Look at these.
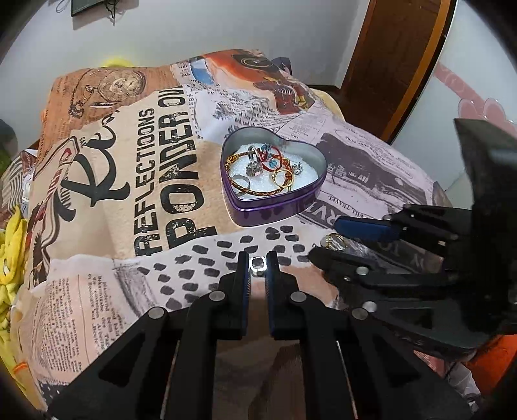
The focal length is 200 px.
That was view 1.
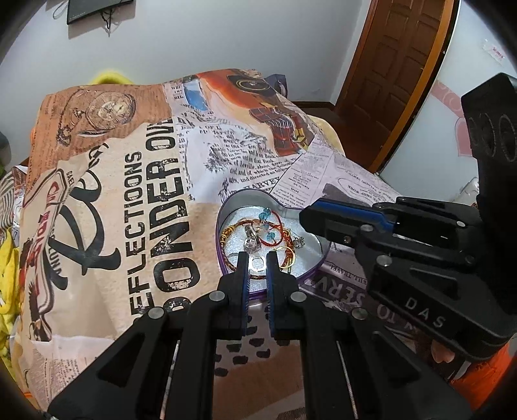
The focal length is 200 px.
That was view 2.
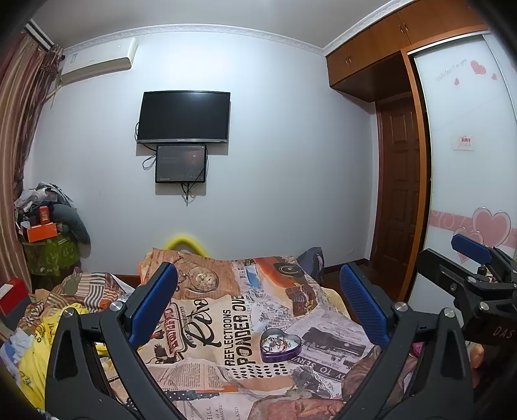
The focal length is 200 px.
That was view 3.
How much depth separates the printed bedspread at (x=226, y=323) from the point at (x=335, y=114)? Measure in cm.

135.0 cm

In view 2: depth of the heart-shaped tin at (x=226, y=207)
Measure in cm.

17.7 cm

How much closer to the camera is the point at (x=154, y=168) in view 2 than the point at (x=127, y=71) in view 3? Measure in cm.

95.7 cm

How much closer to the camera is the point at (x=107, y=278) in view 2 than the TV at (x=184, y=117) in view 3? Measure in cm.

121.9 cm

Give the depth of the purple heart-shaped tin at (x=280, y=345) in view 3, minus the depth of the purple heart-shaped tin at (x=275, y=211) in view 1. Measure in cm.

23.2 cm

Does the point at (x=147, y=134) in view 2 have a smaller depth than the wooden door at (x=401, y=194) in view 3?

yes

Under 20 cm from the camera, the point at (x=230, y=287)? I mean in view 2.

yes

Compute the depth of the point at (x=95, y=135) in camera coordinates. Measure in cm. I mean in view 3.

117.5 cm

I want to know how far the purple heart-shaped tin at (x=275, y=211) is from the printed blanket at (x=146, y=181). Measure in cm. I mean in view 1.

12.9 cm

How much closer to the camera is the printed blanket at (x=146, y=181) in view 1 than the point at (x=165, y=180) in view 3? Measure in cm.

119.6 cm

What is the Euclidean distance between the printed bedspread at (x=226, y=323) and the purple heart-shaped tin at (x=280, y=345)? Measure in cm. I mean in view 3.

16.9 cm

